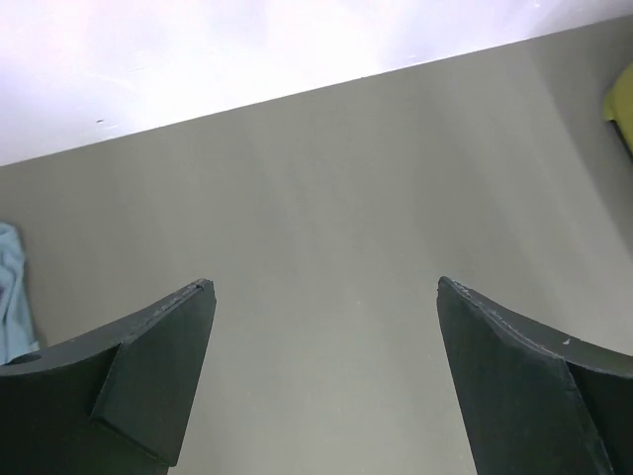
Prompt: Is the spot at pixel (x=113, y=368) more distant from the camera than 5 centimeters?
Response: yes

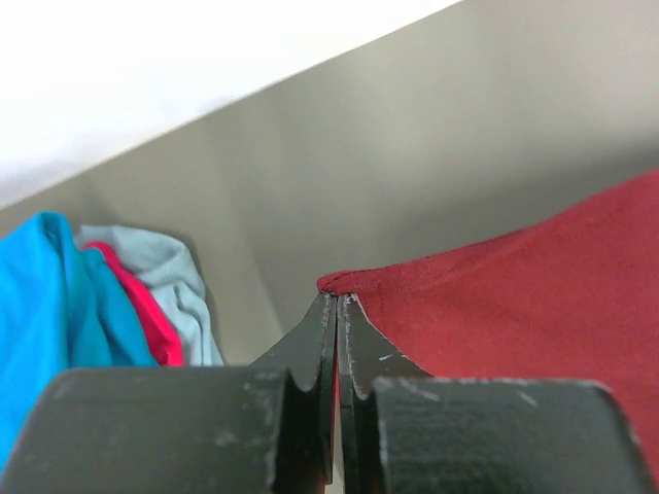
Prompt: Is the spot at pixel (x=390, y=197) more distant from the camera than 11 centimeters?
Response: yes

